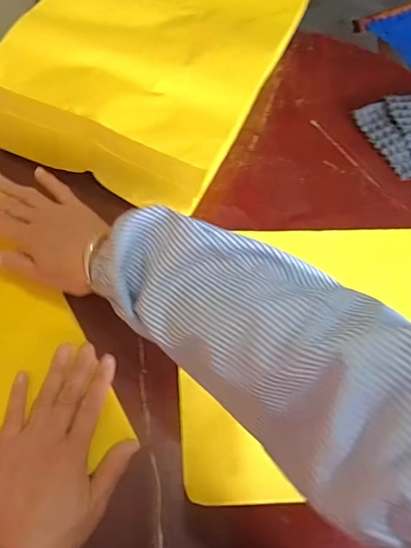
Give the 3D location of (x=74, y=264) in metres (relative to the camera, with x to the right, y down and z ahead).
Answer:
(-0.119, -0.008, 0.399)

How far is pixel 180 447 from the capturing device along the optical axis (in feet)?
1.394

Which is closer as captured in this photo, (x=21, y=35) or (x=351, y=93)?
(x=21, y=35)

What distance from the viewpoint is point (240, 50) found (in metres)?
0.484

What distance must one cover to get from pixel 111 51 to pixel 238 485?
0.447m

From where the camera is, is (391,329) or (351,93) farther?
(351,93)

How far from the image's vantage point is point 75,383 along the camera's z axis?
1.368 ft

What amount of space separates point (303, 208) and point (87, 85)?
0.288 meters

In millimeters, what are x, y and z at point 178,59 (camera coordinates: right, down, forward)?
(-29, -232, 472)

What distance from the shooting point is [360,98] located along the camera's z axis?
63.4cm

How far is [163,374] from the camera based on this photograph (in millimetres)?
449

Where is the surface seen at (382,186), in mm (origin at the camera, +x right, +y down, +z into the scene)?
(218, -110, 582)

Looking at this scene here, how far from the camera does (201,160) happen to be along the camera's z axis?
434 mm

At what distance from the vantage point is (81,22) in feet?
1.570

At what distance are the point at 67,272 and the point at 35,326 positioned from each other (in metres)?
0.086

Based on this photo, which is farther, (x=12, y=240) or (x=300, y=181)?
(x=300, y=181)

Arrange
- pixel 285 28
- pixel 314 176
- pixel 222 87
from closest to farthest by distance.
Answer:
pixel 222 87 < pixel 285 28 < pixel 314 176

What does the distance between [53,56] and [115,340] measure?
30.3cm

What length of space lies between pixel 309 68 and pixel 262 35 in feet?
0.590

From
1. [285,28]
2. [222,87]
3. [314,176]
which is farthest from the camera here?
[314,176]

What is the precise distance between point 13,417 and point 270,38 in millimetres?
475

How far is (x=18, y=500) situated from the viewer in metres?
0.358

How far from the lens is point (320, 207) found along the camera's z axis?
563 mm
